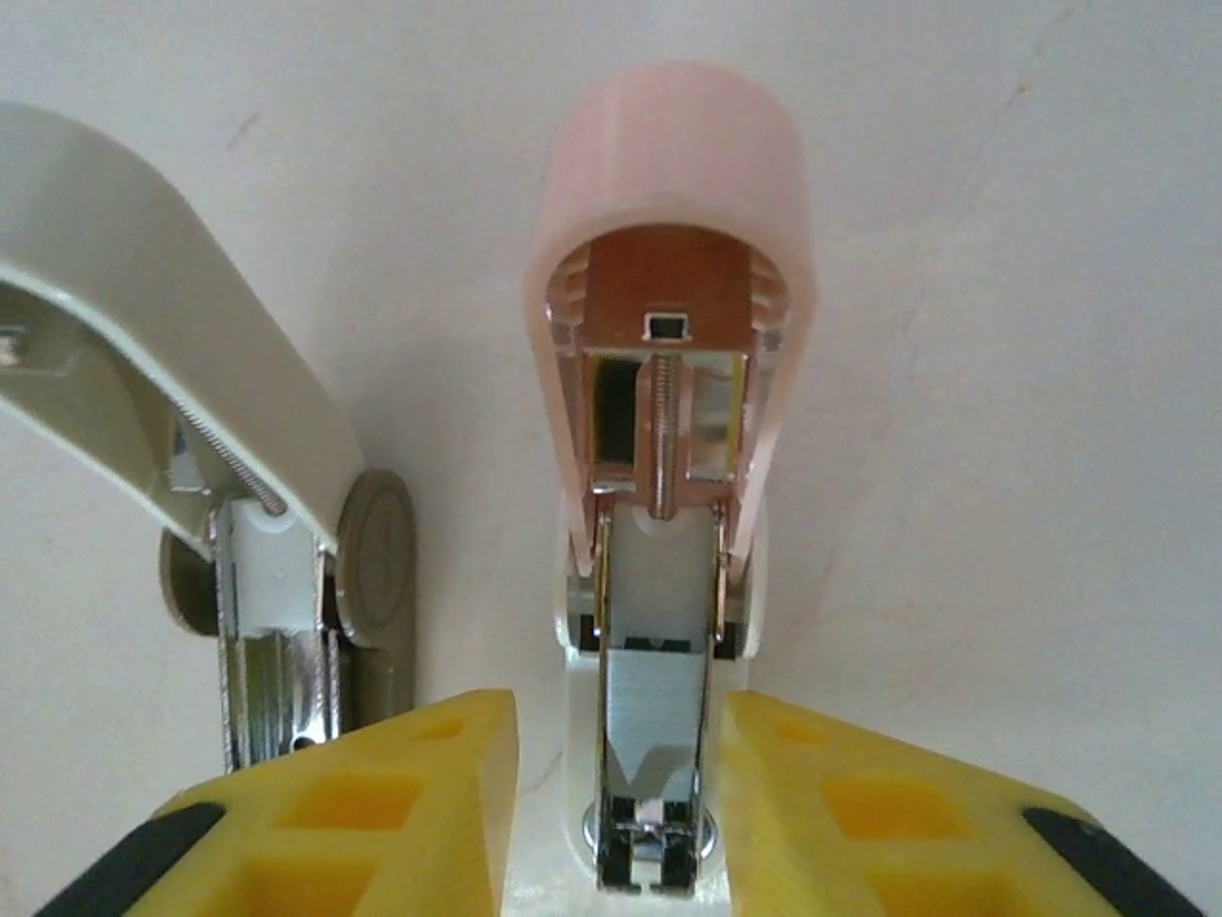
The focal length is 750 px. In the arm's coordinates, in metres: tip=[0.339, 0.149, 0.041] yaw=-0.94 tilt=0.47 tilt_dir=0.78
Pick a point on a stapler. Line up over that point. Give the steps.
Stapler: pixel (669, 172)
Spot straight below the gripper: (621, 708)
Gap right in the picture ≈ 0.007 m
Gap up in the picture ≈ 0.052 m
Picture right, in the arm's axes = (cos(yaw), sin(yaw)) = (cos(-0.94), sin(-0.94)) = (0.590, -0.808)
Picture up, in the arm's axes = (-sin(yaw), cos(yaw)) = (0.808, 0.590)
Move = gap right × picture right + gap up × picture up = 0.007 × (0.590, -0.808) + 0.052 × (0.808, 0.590) = (0.046, 0.025) m
Goal = tip + move = (0.339, 0.149) + (0.046, 0.025) = (0.385, 0.174) m
Length of the move = √(0.046² + 0.025²) = 0.052 m
Lined up before moving (within 0.02 m)? 0.052 ≥ 0.02, so no
